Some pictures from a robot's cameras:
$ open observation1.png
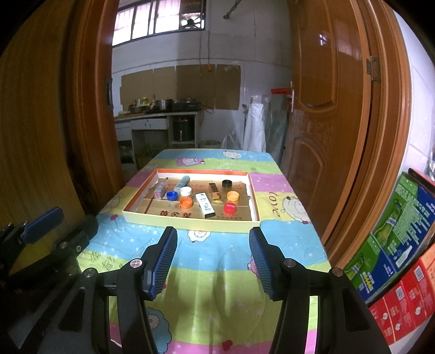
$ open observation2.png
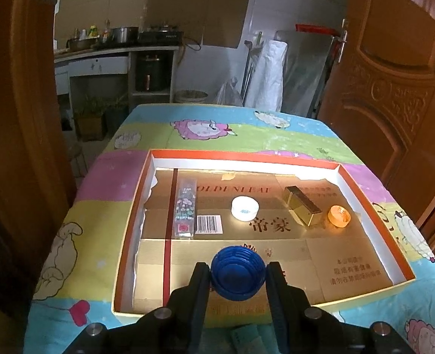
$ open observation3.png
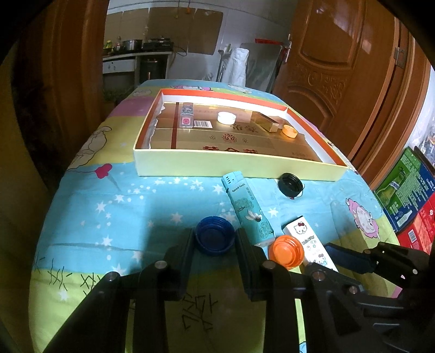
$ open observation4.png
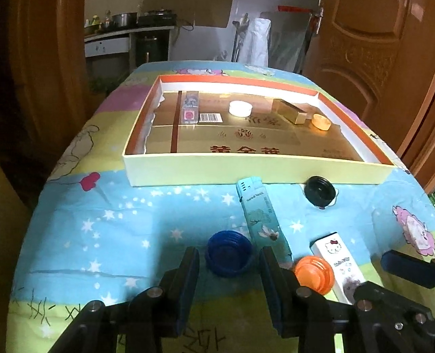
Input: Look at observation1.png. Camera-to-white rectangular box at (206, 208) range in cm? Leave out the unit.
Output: 37.7
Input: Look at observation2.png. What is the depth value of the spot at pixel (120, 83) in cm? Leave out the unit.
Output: 162.9
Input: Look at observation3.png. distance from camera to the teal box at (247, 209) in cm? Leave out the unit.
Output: 14.4
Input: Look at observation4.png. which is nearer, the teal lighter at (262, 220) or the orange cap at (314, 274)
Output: orange cap
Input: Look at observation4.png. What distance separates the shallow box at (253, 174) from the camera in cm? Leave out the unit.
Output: 17.3
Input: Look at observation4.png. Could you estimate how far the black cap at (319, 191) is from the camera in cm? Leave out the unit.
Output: 17.0
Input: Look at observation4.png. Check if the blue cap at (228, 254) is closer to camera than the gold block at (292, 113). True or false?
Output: True
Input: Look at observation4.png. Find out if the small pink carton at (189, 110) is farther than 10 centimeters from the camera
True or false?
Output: True
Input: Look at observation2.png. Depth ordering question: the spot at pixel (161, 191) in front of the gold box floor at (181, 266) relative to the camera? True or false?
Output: False
